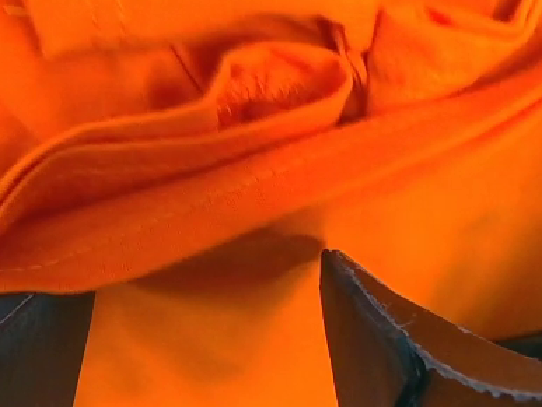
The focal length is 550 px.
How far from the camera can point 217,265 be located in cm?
15.3

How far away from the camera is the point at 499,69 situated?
14.0cm

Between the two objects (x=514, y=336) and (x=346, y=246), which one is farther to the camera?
(x=514, y=336)

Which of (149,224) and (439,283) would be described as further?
(439,283)

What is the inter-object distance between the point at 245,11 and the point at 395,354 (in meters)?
0.077

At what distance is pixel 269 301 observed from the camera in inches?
6.44

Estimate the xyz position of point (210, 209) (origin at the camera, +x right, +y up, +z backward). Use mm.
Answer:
(-14, -1, -124)

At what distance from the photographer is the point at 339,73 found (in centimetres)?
13.1

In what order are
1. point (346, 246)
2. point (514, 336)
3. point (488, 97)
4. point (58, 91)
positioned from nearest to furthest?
point (58, 91) < point (488, 97) < point (346, 246) < point (514, 336)

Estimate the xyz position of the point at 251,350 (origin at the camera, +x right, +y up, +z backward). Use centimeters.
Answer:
(-0.6, -4.5, -16.9)

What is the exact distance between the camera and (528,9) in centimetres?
13.5

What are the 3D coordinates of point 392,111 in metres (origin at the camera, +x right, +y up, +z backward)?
(0.030, 0.023, -0.135)

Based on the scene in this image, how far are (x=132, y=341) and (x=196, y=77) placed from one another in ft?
0.254

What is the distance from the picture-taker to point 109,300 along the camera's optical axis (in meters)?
0.146

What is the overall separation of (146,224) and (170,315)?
4.2cm

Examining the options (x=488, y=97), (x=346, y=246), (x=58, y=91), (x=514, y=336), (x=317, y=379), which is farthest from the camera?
(x=514, y=336)

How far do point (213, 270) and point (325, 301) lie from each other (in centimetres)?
3.2

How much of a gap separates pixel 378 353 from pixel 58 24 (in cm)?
8.9

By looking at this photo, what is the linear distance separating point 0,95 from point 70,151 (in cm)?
2.1

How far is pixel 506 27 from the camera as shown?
0.414 feet

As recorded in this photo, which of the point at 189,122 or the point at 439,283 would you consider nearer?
the point at 189,122

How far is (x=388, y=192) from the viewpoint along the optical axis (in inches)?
6.38

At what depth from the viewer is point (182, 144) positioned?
123 millimetres
